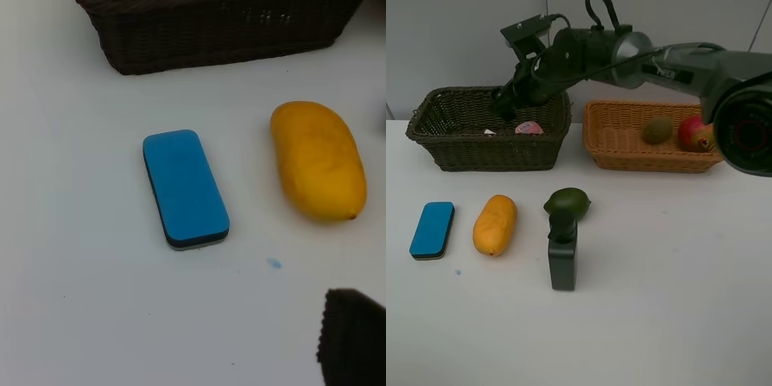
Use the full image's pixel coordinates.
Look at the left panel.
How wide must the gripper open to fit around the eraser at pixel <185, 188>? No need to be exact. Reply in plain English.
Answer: The eraser at pixel <185, 188> is approximately 5 centimetres in width.
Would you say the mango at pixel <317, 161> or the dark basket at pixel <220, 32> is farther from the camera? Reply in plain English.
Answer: Comparing the dark basket at pixel <220, 32> and the mango at pixel <317, 161>, the more distant object is the dark basket.
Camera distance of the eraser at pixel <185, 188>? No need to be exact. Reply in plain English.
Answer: The eraser at pixel <185, 188> lies at roughly 42 centimetres from the camera.
